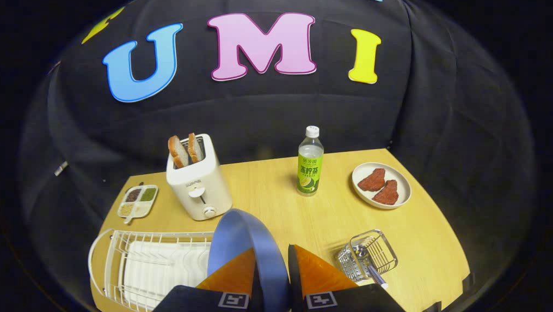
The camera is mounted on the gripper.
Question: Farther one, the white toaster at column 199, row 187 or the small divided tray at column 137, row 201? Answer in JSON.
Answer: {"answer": "small divided tray"}

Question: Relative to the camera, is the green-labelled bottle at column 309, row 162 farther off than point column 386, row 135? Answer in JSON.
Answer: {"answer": false}

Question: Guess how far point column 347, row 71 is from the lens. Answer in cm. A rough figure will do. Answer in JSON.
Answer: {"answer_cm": 56}

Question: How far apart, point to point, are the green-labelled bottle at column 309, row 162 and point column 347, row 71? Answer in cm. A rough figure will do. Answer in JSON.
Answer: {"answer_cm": 46}

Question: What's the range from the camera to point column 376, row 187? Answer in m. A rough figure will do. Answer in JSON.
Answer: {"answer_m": 0.46}

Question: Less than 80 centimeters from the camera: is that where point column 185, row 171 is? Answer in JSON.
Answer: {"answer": true}

